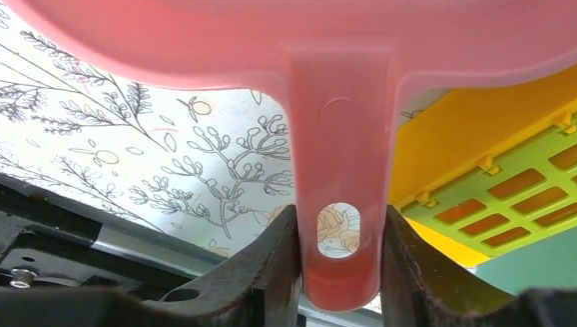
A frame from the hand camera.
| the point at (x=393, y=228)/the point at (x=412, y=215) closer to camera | The point at (x=393, y=228) |
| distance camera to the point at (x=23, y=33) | 6 inches |
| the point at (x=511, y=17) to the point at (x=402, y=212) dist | 3 inches |
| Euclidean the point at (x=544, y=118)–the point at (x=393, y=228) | 2 inches |
